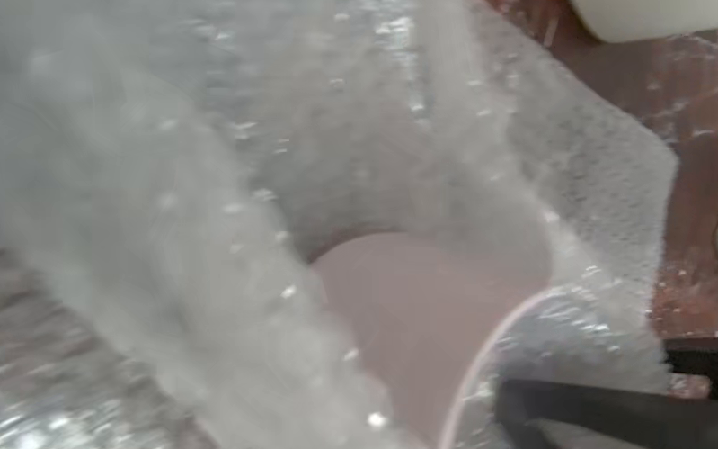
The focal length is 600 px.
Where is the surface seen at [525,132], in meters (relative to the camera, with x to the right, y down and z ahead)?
(0.079, -0.040, 0.283)

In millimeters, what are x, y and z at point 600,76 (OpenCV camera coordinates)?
(130, -75, 317)

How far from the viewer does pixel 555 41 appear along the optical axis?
29.4cm

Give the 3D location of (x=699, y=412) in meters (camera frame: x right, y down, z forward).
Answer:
(0.090, 0.046, 0.141)

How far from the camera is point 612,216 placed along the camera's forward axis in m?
0.328

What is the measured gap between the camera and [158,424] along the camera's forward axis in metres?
0.194

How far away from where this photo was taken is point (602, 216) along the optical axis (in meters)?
0.322

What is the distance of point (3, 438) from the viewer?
0.174 meters

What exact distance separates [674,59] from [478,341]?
0.305 metres

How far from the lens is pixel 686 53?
370mm

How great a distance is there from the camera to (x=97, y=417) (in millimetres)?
185

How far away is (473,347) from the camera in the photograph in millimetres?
140

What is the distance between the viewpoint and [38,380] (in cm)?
17.8
